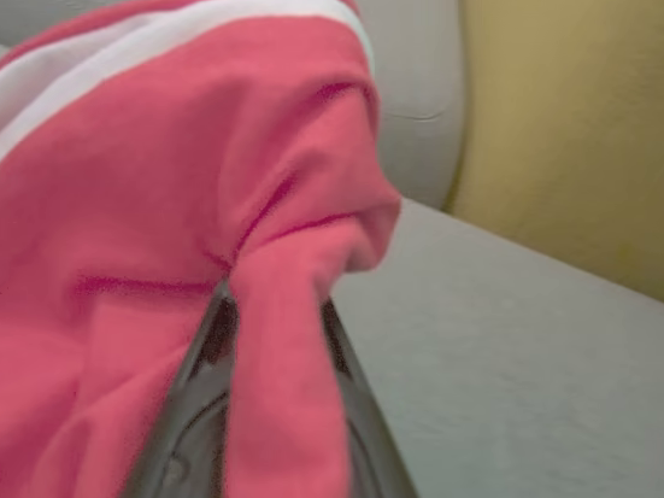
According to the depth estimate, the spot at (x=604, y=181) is 37 centimetres from the camera.
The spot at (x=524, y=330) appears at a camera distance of 28 centimetres.
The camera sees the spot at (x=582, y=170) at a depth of 37 centimetres.
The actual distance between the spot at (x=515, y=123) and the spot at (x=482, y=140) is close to 3 centimetres.
